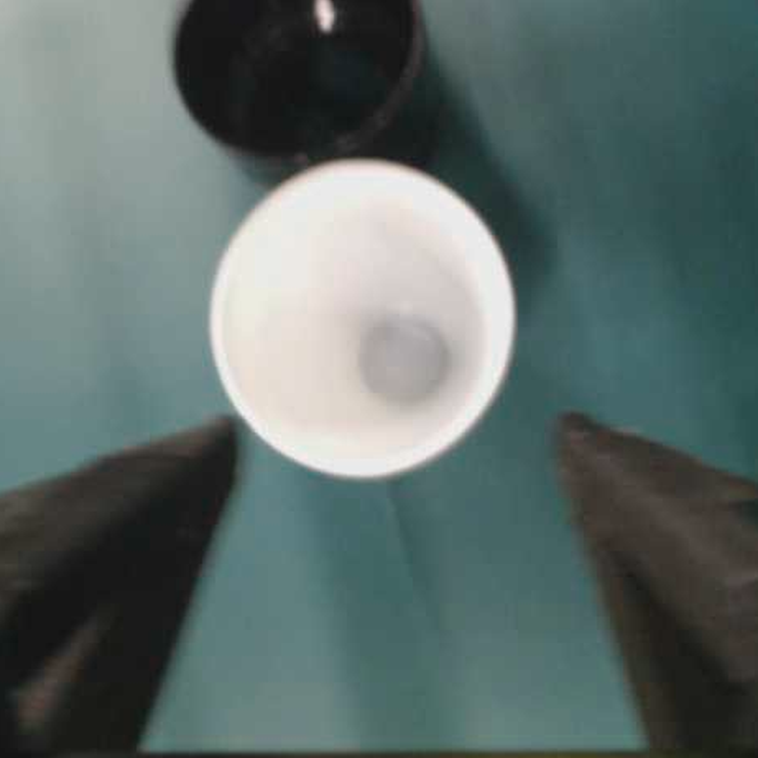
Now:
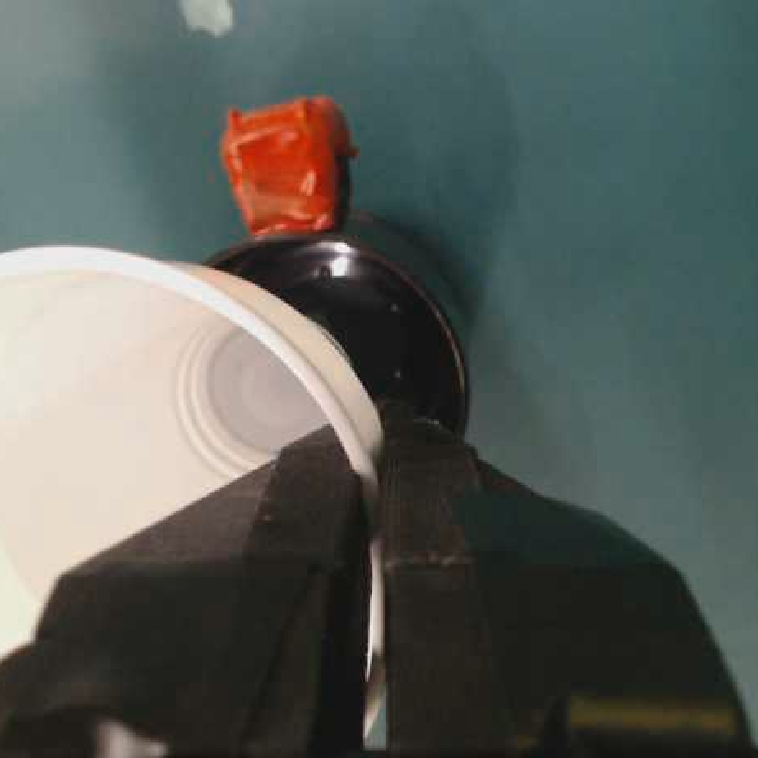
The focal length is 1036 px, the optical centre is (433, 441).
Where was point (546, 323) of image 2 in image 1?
[514, 105]
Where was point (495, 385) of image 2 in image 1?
[473, 157]
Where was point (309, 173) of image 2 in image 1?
out of view
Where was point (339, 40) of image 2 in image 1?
out of view
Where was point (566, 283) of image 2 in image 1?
[529, 73]
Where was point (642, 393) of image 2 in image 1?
[598, 158]
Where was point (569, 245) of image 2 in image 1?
[531, 45]
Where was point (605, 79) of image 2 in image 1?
out of view
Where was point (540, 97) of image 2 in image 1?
out of view
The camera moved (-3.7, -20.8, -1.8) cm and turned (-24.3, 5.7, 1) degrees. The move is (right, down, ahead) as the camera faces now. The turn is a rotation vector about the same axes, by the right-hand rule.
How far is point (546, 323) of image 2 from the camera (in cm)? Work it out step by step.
Same point in image 1: (514, 105)
Lens distortion: small
Corrected for the turn = (514, 105) rotated by (24.3, -5.7, -1) degrees = (405, -500)
Parallax in y = -500 - 323 = -823 px
Pixels from centre = -500 - 441 = -941 px
Depth = (focal length · move down - pixels from centre · move ahead) / parallax = (1036 · (-20.8) - (-941) · (-1.8)) / (-823) = (-21548.8 - 1693.8) / (-823) = -23242.6 / (-823) = 28.2 cm
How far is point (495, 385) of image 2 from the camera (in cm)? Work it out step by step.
Same point in image 1: (473, 157)
Lens distortion: small
Corrected for the turn = (473, 157) rotated by (24.3, -5.7, -1) degrees = (354, -418)
Parallax in y = -418 - 385 = -803 px
Pixels from centre = -418 - 441 = -859 px
Depth = (focal length · move down - pixels from centre · move ahead) / parallax = (1036 · (-20.8) - (-859) · (-1.8)) / (-803) = (-21548.8 - 1546.2) / (-803) = -23095 / (-803) = 28.8 cm
